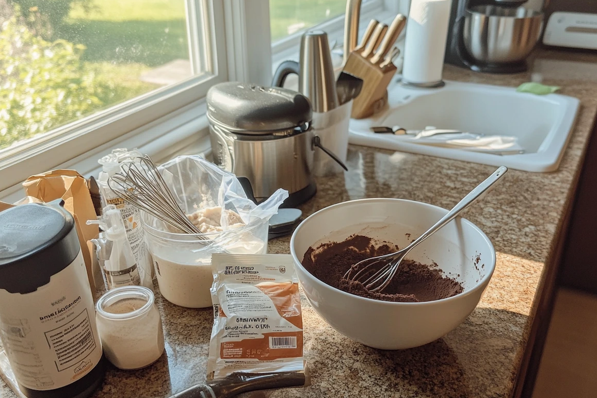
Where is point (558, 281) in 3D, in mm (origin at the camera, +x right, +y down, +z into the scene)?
(927, 293, 1781)

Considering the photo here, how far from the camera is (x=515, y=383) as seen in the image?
604 mm

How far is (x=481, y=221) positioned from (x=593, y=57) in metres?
1.46

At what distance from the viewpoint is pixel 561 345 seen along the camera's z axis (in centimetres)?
170

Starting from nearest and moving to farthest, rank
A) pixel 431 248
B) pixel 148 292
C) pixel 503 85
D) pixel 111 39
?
pixel 148 292 → pixel 431 248 → pixel 111 39 → pixel 503 85

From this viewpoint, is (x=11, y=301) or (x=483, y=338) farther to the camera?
(x=483, y=338)

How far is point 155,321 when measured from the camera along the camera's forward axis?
574mm

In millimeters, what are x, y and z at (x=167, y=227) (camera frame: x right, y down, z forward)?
(-182, 39, 694)

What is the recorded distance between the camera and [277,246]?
82 centimetres

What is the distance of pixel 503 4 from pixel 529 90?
477mm

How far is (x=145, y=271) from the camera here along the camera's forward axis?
0.71m

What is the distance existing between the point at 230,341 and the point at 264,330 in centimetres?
4

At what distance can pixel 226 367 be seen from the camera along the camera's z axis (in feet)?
1.81

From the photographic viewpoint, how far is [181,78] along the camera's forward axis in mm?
1168

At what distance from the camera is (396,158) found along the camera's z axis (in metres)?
1.16

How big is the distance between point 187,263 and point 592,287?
1.73 meters

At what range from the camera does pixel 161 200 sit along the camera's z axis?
0.67 m

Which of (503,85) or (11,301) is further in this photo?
(503,85)

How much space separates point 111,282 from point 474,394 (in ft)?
1.55

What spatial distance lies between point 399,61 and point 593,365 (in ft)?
3.92

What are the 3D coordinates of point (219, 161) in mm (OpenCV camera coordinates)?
(-149, -70, 941)

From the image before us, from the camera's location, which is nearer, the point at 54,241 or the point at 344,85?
the point at 54,241

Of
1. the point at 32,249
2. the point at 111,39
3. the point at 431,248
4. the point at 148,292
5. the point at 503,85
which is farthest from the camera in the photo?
the point at 503,85
